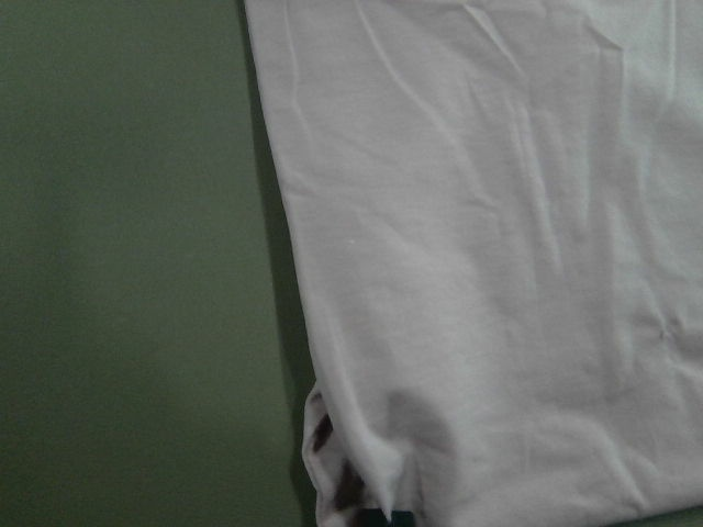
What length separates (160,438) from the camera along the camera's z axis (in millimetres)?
165

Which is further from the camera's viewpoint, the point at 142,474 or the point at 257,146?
the point at 257,146

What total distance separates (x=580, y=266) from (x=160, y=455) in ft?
0.53

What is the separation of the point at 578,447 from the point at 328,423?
0.09 metres

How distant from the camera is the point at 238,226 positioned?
18.0cm

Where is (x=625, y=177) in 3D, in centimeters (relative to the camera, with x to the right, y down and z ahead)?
(10.7, -3.5, 19.9)

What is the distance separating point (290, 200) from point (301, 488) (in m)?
0.10

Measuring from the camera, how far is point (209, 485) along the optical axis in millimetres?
164

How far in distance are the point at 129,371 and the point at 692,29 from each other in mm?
262

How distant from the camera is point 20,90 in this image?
0.18 meters

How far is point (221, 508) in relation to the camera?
0.16 m

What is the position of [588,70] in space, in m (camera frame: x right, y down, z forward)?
(0.095, -0.079, 0.206)

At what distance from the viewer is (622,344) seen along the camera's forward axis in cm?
18.6

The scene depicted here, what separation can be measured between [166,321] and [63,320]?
33 millimetres

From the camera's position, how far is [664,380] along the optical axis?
185 millimetres

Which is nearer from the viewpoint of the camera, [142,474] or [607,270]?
[142,474]

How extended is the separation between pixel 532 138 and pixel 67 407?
0.19 m

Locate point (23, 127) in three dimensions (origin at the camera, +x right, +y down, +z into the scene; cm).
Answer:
(-11.5, -4.9, 17.8)

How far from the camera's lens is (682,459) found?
18.1 centimetres

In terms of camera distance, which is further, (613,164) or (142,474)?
(613,164)

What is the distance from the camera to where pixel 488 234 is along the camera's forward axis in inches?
7.42
